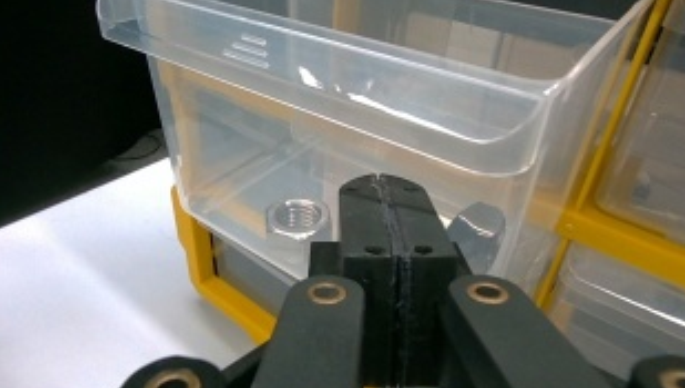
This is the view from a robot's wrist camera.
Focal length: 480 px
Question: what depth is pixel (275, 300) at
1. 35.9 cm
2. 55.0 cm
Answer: 1

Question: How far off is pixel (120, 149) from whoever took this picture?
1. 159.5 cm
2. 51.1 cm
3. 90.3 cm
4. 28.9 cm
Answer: 1

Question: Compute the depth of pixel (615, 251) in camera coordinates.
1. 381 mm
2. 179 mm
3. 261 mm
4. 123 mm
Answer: 2

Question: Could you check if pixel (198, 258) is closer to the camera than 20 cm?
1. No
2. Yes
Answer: 1

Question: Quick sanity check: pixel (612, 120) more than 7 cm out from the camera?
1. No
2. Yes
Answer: 2

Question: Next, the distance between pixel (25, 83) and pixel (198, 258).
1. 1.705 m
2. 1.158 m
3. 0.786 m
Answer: 2

